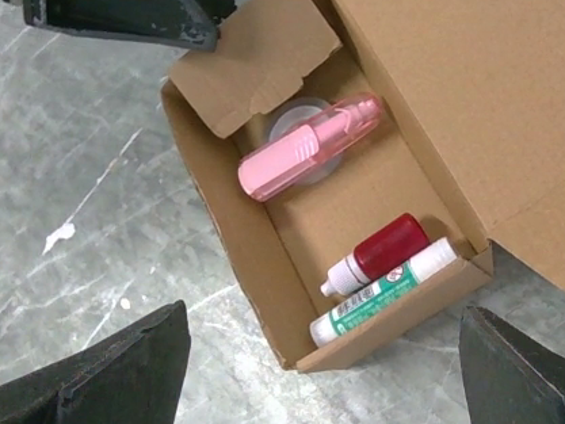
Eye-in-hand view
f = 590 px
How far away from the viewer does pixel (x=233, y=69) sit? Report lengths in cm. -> around 33 centimetres
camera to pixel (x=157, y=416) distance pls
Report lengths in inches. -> around 5 inches
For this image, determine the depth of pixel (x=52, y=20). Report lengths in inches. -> around 12 inches
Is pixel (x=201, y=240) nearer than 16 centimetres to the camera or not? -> no
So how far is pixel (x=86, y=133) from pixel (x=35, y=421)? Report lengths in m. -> around 0.39 metres
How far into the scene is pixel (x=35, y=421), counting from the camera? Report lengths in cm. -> around 8 centimetres
